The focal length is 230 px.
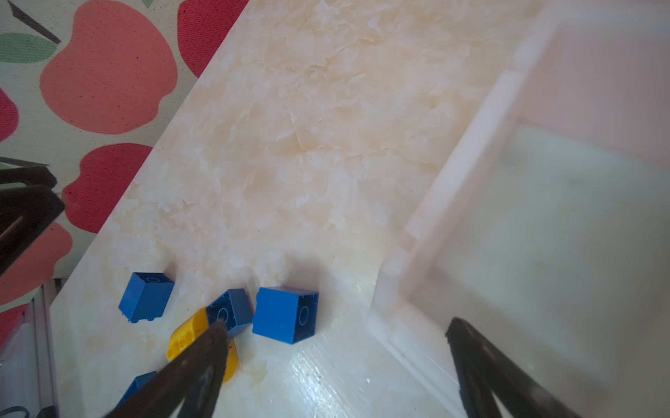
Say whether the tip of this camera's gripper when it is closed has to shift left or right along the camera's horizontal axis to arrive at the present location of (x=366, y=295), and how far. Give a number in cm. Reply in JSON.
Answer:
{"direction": "right", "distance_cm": 2.3}

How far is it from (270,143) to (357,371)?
0.227m

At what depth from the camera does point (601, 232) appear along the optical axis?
0.132 m

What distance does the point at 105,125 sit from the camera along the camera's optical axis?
1.258 ft

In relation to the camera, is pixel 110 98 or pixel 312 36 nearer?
pixel 312 36

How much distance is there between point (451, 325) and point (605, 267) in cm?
10.8

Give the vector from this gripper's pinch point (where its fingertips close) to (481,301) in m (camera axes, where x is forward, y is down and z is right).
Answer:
(0.055, 0.011, 0.092)

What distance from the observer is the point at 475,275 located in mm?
154

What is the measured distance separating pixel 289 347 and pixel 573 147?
9.70 inches

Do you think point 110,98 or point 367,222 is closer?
point 367,222

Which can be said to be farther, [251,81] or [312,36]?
[251,81]

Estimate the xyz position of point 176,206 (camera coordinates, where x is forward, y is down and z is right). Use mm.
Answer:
(319, 8, -219)

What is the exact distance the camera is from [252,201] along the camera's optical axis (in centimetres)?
26.2

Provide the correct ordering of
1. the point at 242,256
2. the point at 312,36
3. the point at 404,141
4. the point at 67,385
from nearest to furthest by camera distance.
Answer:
the point at 404,141
the point at 242,256
the point at 312,36
the point at 67,385

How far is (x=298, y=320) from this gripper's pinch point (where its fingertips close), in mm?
93

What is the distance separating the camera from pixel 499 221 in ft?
0.512

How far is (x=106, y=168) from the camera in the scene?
0.412m

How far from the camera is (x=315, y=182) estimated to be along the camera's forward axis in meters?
0.232

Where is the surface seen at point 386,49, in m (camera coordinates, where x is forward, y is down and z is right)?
(0.239, -0.143, 0.050)

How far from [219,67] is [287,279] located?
33.4 cm

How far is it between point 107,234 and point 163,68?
0.274m

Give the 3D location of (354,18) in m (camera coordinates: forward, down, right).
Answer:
(0.270, -0.195, 0.019)

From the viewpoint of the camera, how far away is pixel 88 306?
13.57 inches

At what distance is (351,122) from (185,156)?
26.0cm

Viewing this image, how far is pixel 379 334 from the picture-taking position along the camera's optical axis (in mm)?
170

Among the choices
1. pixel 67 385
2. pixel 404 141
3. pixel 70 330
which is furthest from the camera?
pixel 70 330

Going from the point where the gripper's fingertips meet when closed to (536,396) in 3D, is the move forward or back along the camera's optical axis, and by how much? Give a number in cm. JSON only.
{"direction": "back", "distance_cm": 3.5}
